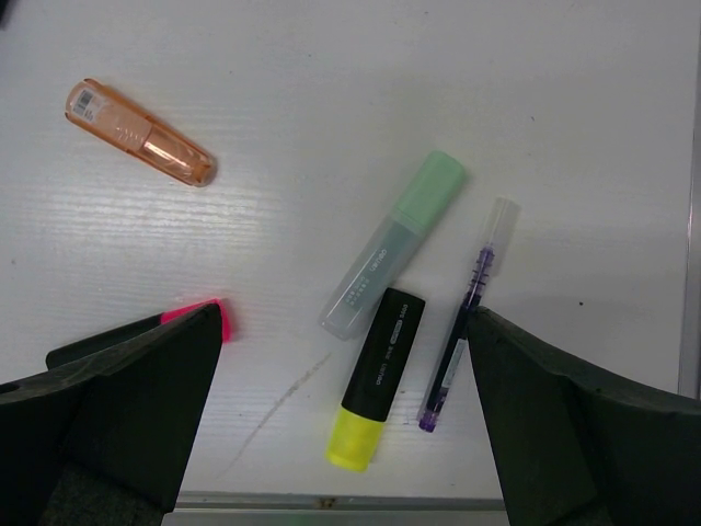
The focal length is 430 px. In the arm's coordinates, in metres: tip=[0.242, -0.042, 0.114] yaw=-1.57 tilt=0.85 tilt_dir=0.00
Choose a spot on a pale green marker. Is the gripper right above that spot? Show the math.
Pale green marker: at (439, 180)
Where the gripper would land: (351, 290)
Gap right in the picture ≈ 0.048 m
Gap up in the picture ≈ 0.061 m
Picture right, in the arm's axes = (cos(yaw), sin(yaw)) = (cos(-1.57), sin(-1.57)) = (0.001, -1.000)
Picture up, in the arm's axes = (-sin(yaw), cos(yaw)) = (1.000, 0.001)
Move = gap right · picture right + gap up · picture up = 0.048 · (0.001, -1.000) + 0.061 · (1.000, 0.001) = (0.061, -0.048) m
Target = tip + move = (0.242, -0.042) + (0.061, -0.048) = (0.303, -0.090) m
Length of the move = √(0.061² + (-0.048)²) = 0.078 m
Lined up (within 0.02 m)? 0.078 ≥ 0.02, so no
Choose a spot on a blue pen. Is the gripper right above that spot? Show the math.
Blue pen: at (505, 213)
Where the gripper would land: (351, 290)
Gap right in the picture ≈ 0.090 m
Gap up in the picture ≈ 0.045 m
Picture right, in the arm's axes = (cos(yaw), sin(yaw)) = (cos(-1.57), sin(-1.57)) = (0.001, -1.000)
Picture up, in the arm's axes = (-sin(yaw), cos(yaw)) = (1.000, 0.001)
Move = gap right · picture right + gap up · picture up = 0.090 · (0.001, -1.000) + 0.045 · (1.000, 0.001) = (0.045, -0.090) m
Target = tip + move = (0.242, -0.042) + (0.045, -0.090) = (0.287, -0.132) m
Length of the move = √(0.045² + (-0.090)²) = 0.101 m
Lined up (within 0.02 m)? 0.101 ≥ 0.02, so no
